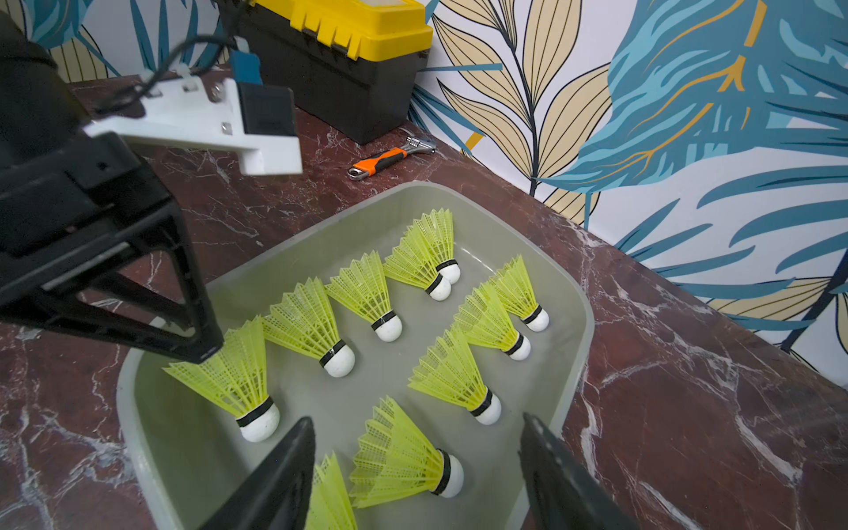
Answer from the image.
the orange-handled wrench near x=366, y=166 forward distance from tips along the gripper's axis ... 16.0 in
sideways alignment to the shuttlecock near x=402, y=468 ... left: 0.4 in
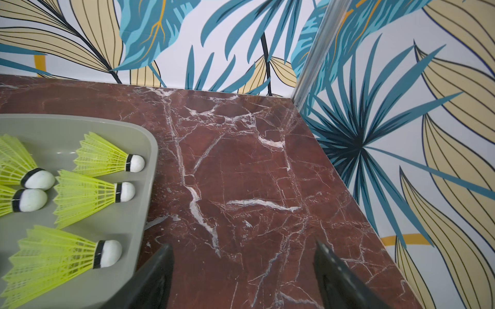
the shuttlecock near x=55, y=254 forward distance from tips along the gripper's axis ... 1.7 in
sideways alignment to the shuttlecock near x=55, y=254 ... left: 7.0 in
